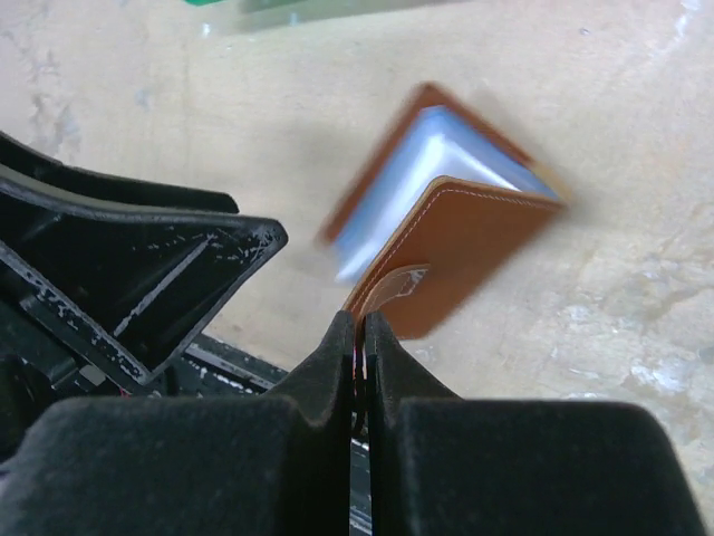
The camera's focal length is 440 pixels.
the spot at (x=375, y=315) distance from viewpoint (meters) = 0.138
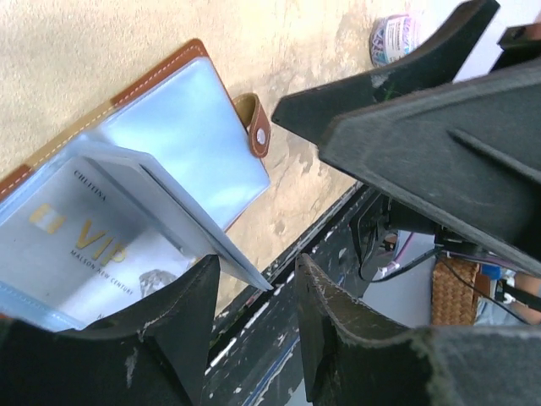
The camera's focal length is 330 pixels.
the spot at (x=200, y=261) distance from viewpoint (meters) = 0.130
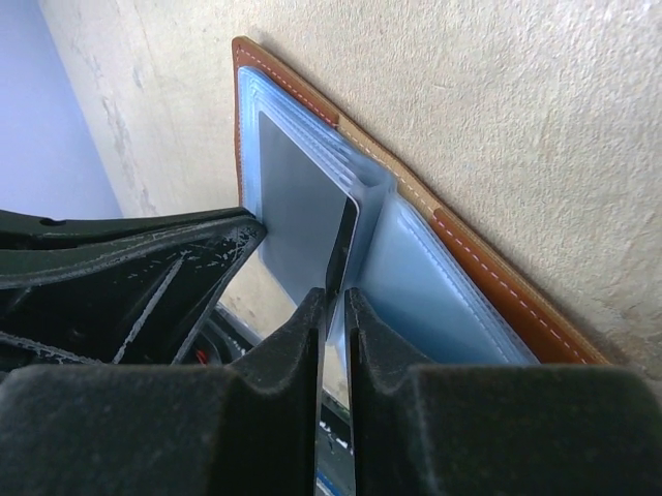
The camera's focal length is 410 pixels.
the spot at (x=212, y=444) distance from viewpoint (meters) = 0.032
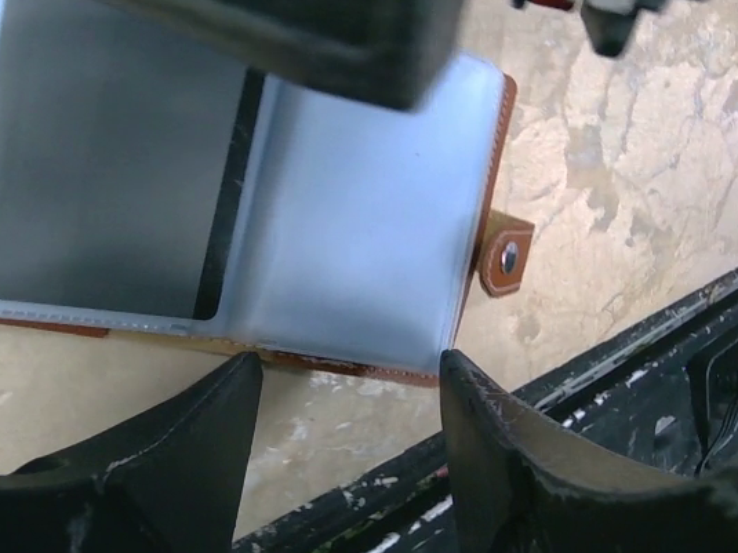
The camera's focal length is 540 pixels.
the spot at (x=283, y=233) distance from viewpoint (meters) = 0.140
